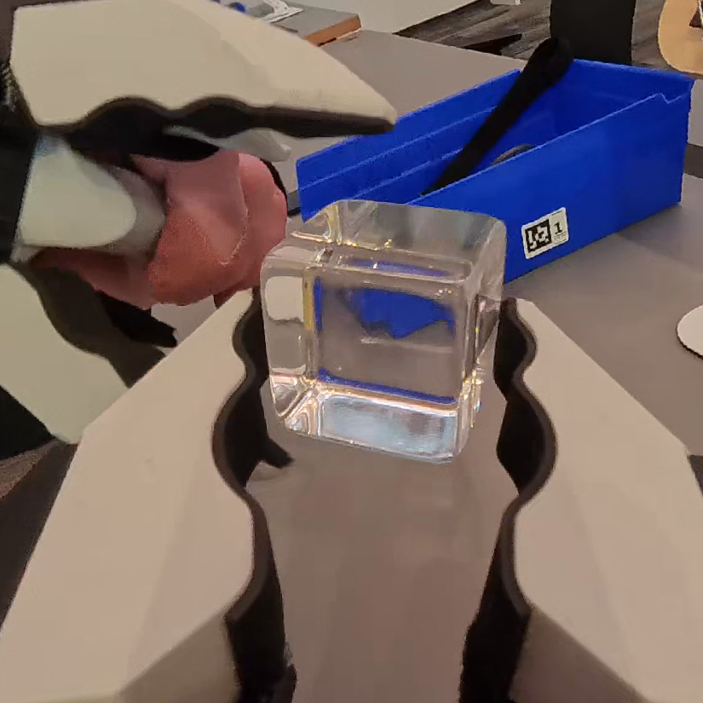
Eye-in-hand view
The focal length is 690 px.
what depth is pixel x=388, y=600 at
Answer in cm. About 34.0cm
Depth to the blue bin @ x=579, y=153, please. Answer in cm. About 51.3cm
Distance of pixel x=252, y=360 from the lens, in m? About 0.120m
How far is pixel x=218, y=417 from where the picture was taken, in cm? About 9.8cm
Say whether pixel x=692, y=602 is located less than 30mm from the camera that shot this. No
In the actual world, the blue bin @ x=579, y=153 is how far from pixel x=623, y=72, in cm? About 13.5cm
